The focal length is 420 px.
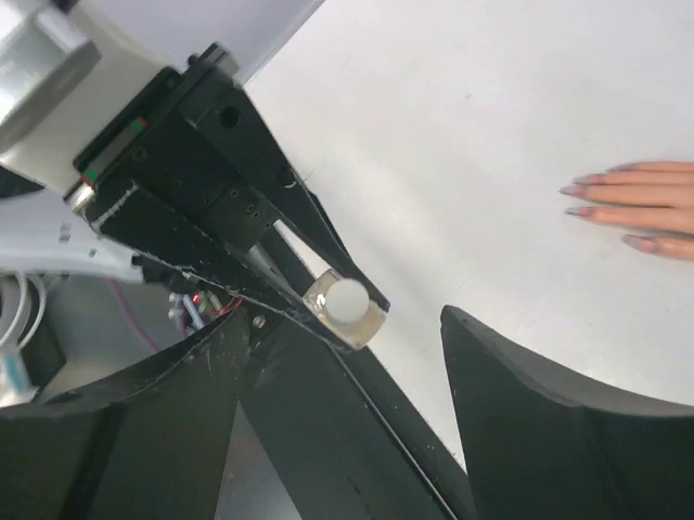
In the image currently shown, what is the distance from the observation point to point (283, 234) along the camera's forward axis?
0.536m

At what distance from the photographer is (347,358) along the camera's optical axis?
460 millimetres

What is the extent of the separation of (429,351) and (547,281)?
0.428 feet

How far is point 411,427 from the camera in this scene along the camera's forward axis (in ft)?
1.365

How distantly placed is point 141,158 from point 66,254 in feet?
0.998

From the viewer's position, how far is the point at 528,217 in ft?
1.367

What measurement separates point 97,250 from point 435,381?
347 millimetres

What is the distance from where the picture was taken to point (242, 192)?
0.619ft

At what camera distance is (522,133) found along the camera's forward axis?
440 mm

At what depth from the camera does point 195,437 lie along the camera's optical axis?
0.097 m

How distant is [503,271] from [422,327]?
98 mm

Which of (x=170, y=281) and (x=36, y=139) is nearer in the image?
(x=36, y=139)

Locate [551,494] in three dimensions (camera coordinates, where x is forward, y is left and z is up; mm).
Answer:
(73, -35, -40)

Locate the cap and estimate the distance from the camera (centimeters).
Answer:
(349, 300), 17.9 centimeters

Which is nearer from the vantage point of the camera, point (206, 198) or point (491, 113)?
point (206, 198)

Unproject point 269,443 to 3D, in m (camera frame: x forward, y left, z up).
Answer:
(0.469, 0.088, -0.198)

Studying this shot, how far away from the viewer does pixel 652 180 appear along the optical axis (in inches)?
14.28

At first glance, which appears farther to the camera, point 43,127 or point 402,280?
point 402,280
